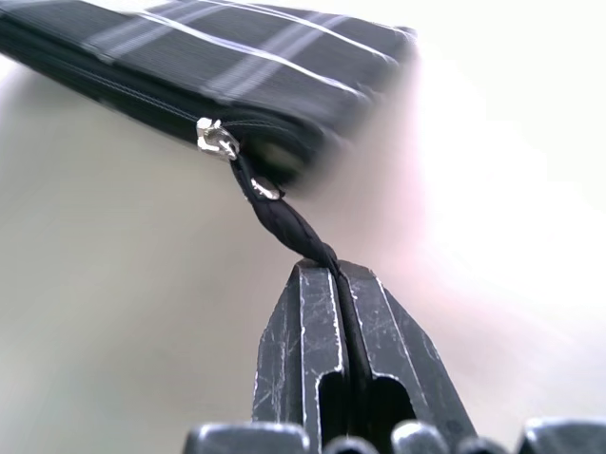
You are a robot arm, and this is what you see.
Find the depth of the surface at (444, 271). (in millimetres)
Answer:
125 millimetres
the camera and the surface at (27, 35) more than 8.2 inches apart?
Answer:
no
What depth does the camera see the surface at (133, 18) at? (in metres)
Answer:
0.154 metres
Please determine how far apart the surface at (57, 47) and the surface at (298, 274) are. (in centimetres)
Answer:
13.7 centimetres
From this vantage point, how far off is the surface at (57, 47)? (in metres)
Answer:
0.141 metres
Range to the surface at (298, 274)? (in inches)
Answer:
3.1 inches
